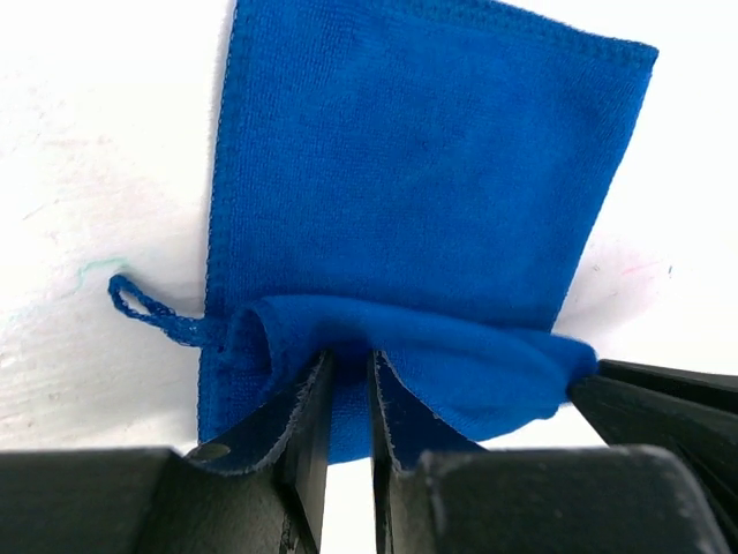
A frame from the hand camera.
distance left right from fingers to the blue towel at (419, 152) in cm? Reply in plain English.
2.2 centimeters right to line up with the blue towel.
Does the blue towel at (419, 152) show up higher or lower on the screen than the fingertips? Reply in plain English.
In the frame, the blue towel at (419, 152) appears higher than the fingertips.
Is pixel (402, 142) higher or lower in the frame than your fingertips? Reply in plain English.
Pixel (402, 142) is higher in the frame.
